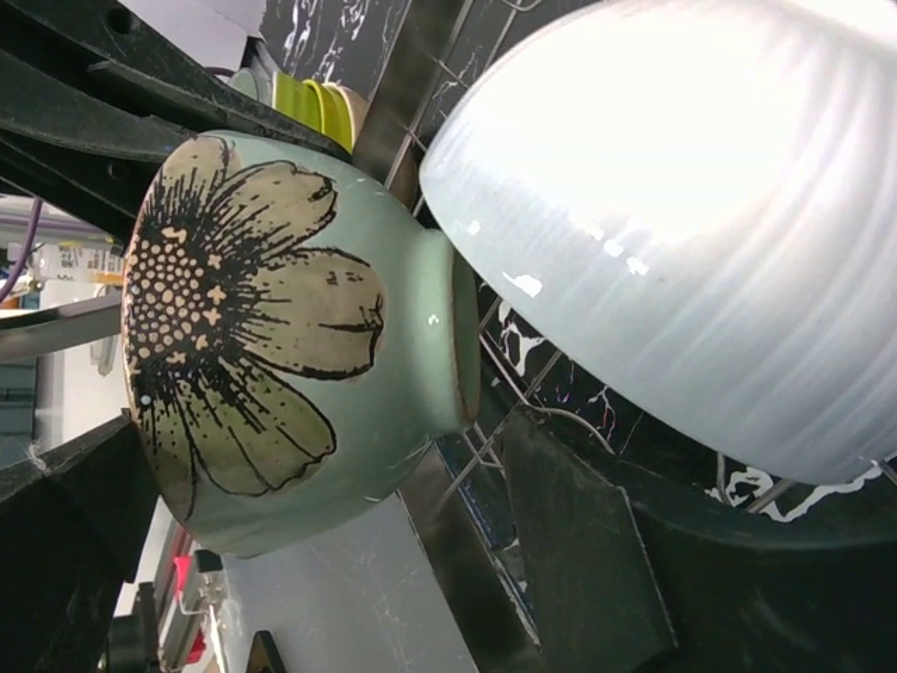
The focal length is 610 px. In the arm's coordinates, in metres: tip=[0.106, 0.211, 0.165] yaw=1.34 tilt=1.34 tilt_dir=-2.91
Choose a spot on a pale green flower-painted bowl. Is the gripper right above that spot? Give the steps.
Pale green flower-painted bowl: at (303, 304)
Where the gripper would land: (711, 424)
Offset right in the picture ≈ 0.023 m (as if seen from straight overhead; perspective puts the point's pixel left of the landing spot)
Offset up in the picture ≈ 0.021 m
Picture right, in the arm's axes = (cos(yaw), sin(yaw)) = (cos(1.34), sin(1.34)) = (0.229, 0.973)
Picture up, in the arm's axes = (-sin(yaw), cos(yaw)) = (-0.973, 0.229)
Move = offset right × picture right + offset up × picture up = 0.023 × (0.229, 0.973) + 0.021 × (-0.973, 0.229) = (-0.015, 0.027) m
New position = tip + move = (0.106, 0.211) + (-0.015, 0.027) = (0.091, 0.238) m
Distance to move = √((-0.015)² + 0.027²) = 0.031 m
Lined up (within 0.02 m)? 0.031 ≥ 0.02, so no
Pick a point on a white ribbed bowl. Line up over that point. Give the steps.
White ribbed bowl: at (698, 209)
Where the gripper would land: (711, 424)
Offset right in the picture ≈ 0.084 m (as if seen from straight overhead; perspective puts the point's pixel left of the landing spot)
Offset up in the picture ≈ 0.026 m
Picture right, in the arm's axes = (cos(yaw), sin(yaw)) = (cos(1.34), sin(1.34)) = (0.229, 0.973)
Picture up, in the arm's axes = (-sin(yaw), cos(yaw)) = (-0.973, 0.229)
Move = offset right × picture right + offset up × picture up = 0.084 × (0.229, 0.973) + 0.026 × (-0.973, 0.229) = (-0.006, 0.088) m
New position = tip + move = (0.106, 0.211) + (-0.006, 0.088) = (0.100, 0.299) m
Distance to move = √((-0.006)² + 0.088²) = 0.088 m
Lined up to begin with (within 0.02 m)? 0.088 ≥ 0.02, so no
